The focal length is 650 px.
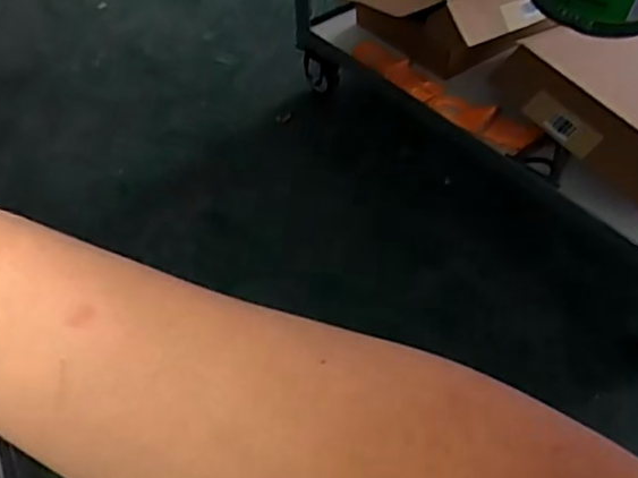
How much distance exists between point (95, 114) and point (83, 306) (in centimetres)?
121.9

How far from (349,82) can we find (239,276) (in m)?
0.513

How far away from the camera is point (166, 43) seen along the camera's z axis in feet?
4.810

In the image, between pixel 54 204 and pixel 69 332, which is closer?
pixel 69 332

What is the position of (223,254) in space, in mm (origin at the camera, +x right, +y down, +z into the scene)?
(-154, 25, 1056)

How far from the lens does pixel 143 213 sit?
112.4 centimetres

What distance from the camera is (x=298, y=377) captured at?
199 millimetres

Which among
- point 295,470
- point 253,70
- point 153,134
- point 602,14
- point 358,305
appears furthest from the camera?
point 253,70

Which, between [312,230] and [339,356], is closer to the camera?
[339,356]

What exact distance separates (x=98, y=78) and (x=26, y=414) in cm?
133.2

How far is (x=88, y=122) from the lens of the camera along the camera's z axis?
1312 millimetres

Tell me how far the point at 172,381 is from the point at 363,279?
0.818 m

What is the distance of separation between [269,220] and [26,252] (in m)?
0.905

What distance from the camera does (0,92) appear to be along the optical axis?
1413mm

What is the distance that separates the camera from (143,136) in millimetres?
1263

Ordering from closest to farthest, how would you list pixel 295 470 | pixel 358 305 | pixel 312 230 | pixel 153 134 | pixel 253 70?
pixel 295 470 < pixel 358 305 < pixel 312 230 < pixel 153 134 < pixel 253 70

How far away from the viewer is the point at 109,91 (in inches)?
54.43

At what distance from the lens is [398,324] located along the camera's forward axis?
95.5cm

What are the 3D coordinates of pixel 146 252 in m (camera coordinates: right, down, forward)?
(-0.281, 0.021, 1.066)

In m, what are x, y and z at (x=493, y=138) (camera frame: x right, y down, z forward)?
(0.280, -0.161, 1.032)

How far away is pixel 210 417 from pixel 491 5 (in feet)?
3.513

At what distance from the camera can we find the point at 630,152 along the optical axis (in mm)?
899
